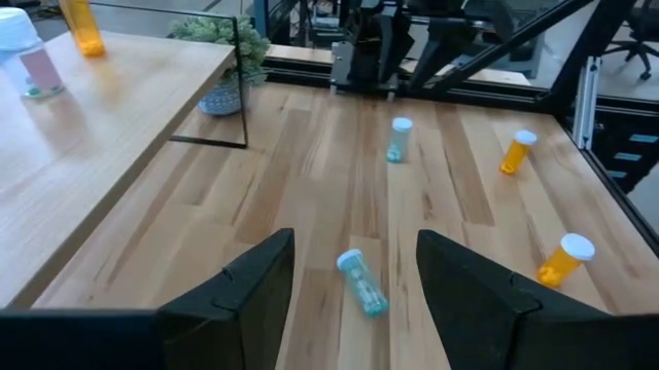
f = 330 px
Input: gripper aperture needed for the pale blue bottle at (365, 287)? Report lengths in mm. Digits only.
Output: 24
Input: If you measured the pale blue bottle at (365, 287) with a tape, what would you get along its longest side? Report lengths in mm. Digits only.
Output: 66
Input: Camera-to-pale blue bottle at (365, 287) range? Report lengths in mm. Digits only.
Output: 322
